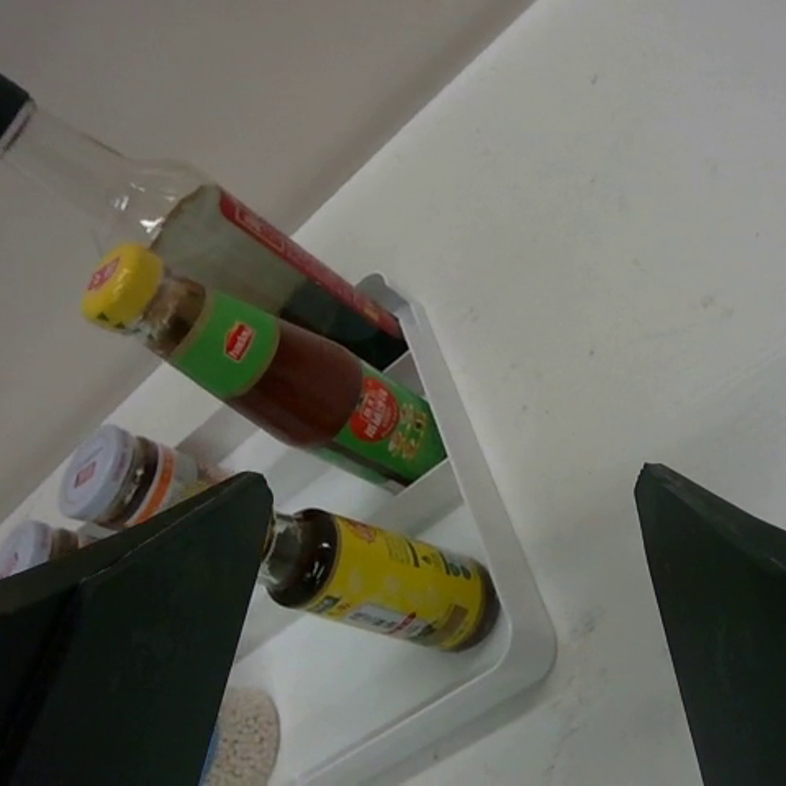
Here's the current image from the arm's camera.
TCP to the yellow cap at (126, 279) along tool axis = 0.10 m
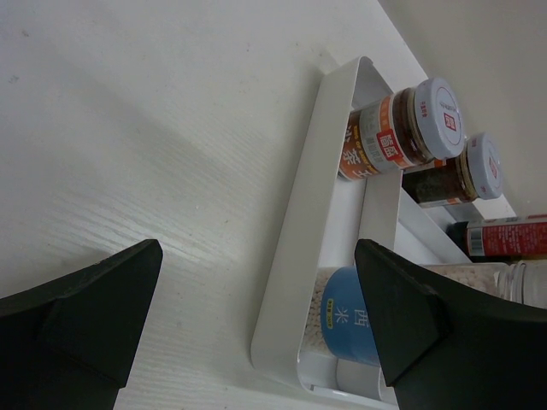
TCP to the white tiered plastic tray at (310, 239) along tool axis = 0.04 m
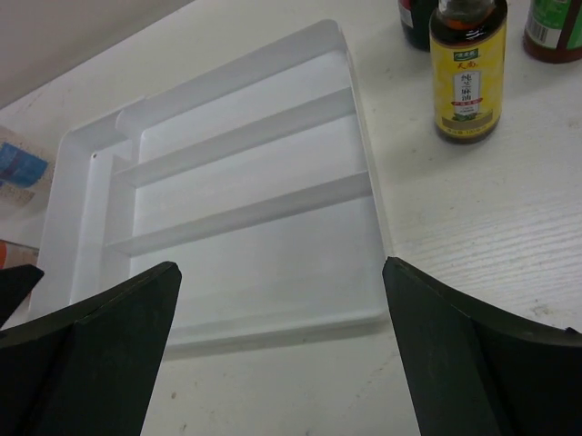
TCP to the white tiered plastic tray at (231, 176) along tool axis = 0.18 m
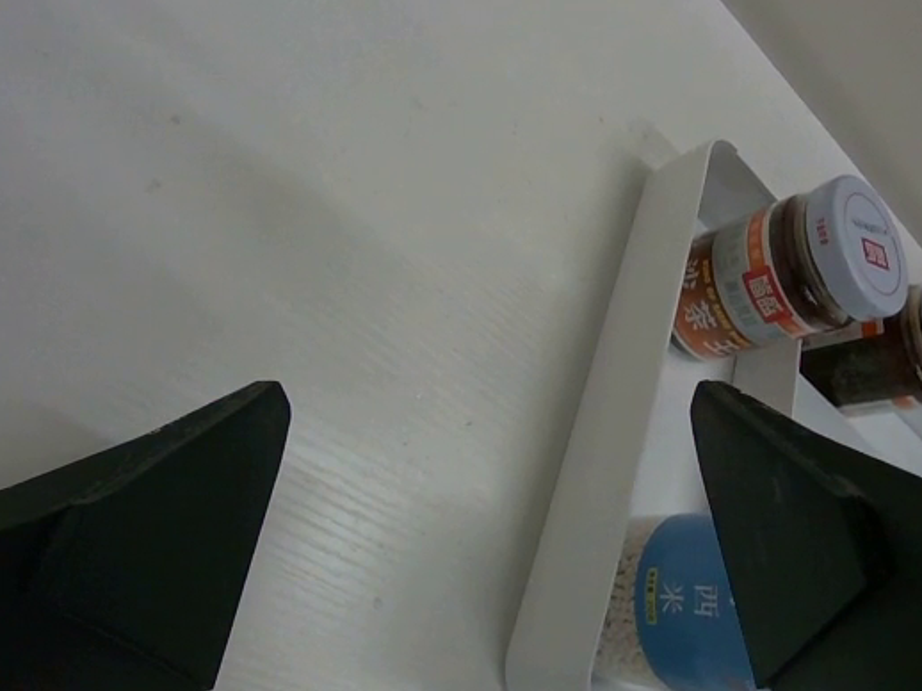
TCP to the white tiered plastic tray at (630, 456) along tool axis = 0.04 m
